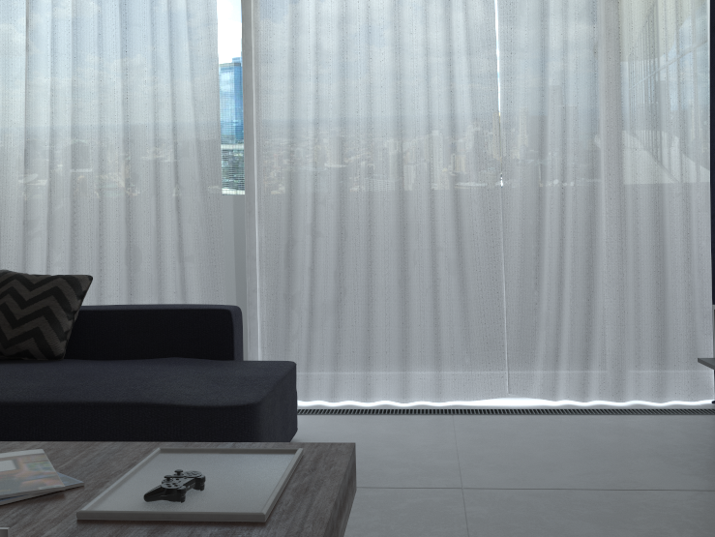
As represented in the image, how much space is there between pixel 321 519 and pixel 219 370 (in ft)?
5.67

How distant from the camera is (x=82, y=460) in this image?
1.72m

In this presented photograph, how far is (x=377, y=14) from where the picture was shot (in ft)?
12.8

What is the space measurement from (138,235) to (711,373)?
8.80 ft

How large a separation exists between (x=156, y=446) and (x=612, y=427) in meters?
2.16

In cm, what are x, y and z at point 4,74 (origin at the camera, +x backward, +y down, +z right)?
(-406, -94, -171)

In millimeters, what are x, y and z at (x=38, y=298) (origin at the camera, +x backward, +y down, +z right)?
(-3311, 116, -1243)

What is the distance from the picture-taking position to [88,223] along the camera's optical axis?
4079 millimetres

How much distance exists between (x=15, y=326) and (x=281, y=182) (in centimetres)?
134

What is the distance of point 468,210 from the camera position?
388 centimetres

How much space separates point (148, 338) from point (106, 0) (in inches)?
68.1

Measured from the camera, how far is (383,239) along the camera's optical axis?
12.9ft

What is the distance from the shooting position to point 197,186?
403 cm

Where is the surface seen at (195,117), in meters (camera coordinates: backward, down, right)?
(-3.98, -0.71, -0.76)

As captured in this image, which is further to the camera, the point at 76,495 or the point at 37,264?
the point at 37,264

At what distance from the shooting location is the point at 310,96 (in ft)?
12.9

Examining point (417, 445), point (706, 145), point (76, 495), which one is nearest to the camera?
point (76, 495)

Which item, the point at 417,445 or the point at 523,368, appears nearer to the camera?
the point at 417,445

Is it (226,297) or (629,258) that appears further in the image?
(226,297)

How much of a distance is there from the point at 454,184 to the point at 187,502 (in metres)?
2.61

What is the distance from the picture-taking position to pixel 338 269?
3894mm

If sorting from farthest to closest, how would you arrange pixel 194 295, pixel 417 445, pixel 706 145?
pixel 194 295 → pixel 706 145 → pixel 417 445

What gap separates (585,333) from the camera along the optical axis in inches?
150
